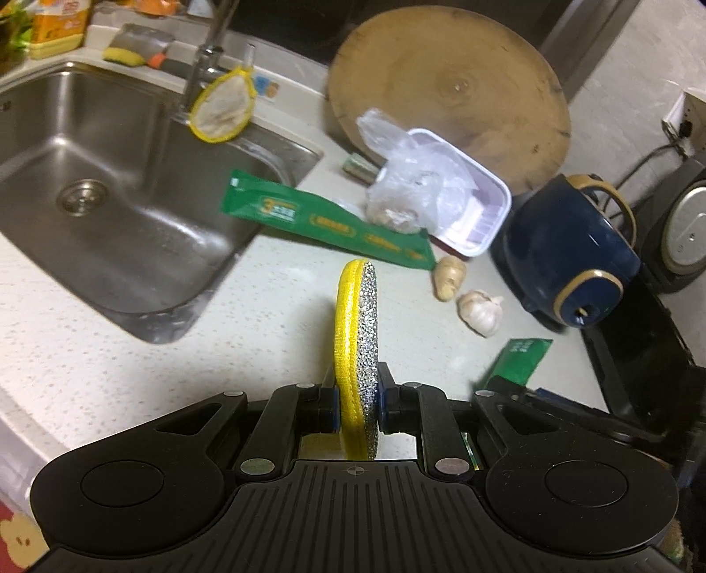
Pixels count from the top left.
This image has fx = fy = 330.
[request] depth of the steel sink at pixel x=110, y=198
[A] 32.3 centimeters [B] 47.7 centimeters
[reply] [B]
[request] Is the distance from the camera to the tap at pixel x=205, y=65 greater than the distance to the spot at pixel x=116, y=236?
[A] No [B] Yes
[reply] [A]
[request] Find the distance between the spot at pixel x=620, y=263 and the camera.
[A] 33.8 centimeters [B] 58.3 centimeters
[reply] [A]
[request] Which one is more distant from the lens: the spot at pixel x=491, y=88 or the spot at pixel x=315, y=471?
[A] the spot at pixel x=491, y=88 [B] the spot at pixel x=315, y=471
[reply] [A]
[request] Hey, which is nearer the camera, the spot at pixel x=410, y=24 or the spot at pixel x=258, y=257?
[A] the spot at pixel x=410, y=24 [B] the spot at pixel x=258, y=257
[reply] [B]
